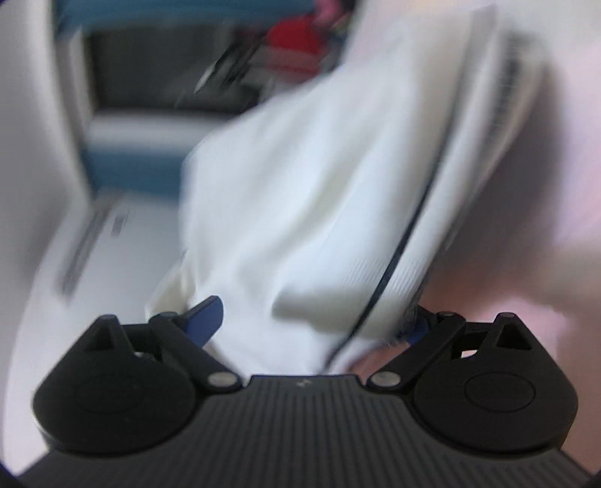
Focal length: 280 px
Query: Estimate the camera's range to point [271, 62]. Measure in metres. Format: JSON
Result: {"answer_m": 1.159}
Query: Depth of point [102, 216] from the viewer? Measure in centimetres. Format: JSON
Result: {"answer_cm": 210.6}
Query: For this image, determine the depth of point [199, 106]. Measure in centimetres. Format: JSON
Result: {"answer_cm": 185.0}
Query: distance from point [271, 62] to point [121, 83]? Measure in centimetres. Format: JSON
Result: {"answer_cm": 136.5}
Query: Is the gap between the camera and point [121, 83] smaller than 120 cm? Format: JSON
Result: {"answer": false}
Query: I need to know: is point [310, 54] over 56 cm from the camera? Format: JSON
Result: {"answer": true}
